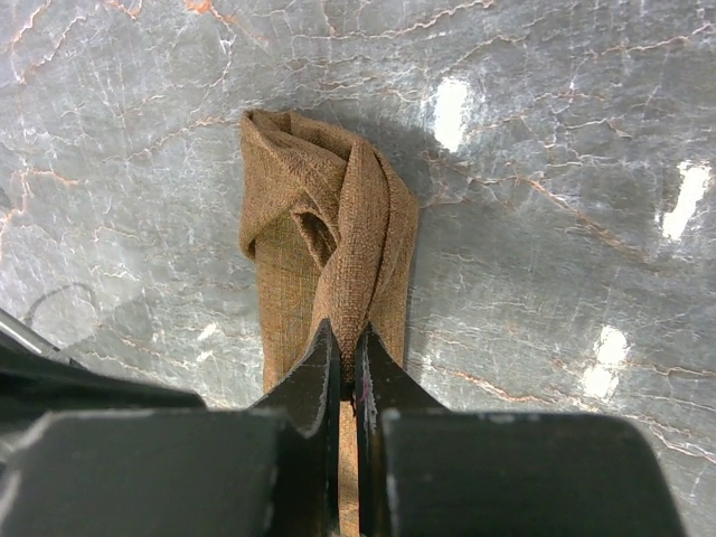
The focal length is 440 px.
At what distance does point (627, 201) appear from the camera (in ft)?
0.453

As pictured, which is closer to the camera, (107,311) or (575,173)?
(575,173)

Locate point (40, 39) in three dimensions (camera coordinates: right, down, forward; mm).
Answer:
(-192, -141, 265)

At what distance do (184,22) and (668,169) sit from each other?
0.209 metres

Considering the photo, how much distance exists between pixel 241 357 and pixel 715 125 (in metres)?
0.245

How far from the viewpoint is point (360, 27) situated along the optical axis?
163 millimetres

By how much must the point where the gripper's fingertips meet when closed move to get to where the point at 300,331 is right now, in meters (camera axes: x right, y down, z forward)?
(-0.025, 0.009, 0.064)

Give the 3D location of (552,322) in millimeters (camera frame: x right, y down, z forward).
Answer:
(74, 20, 164)

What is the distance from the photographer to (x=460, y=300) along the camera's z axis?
180 millimetres

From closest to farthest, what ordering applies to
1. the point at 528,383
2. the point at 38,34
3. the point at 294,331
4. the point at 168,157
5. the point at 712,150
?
the point at 712,150
the point at 528,383
the point at 294,331
the point at 168,157
the point at 38,34

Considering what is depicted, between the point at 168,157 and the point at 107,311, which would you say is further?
the point at 107,311

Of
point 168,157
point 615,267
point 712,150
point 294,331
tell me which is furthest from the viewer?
point 168,157

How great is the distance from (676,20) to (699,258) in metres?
0.069

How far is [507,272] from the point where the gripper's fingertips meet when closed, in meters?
0.065

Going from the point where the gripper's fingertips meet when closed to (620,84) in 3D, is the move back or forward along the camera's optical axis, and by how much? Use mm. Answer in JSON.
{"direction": "back", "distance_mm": 20}

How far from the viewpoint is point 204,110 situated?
216mm

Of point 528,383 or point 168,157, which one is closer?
point 528,383

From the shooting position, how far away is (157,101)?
9.11 inches

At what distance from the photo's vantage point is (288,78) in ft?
0.610

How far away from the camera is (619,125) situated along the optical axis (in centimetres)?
13.3

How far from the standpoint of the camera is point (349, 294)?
0.441 ft

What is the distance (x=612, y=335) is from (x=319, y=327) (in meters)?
0.104

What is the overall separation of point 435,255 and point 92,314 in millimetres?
306

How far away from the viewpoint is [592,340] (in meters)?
0.158

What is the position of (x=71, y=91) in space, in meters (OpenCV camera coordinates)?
(-0.176, -0.110, 0.267)

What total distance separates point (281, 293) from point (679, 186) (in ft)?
0.516

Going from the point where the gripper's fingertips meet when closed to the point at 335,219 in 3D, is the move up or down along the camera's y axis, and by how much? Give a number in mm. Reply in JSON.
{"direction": "up", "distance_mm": 38}
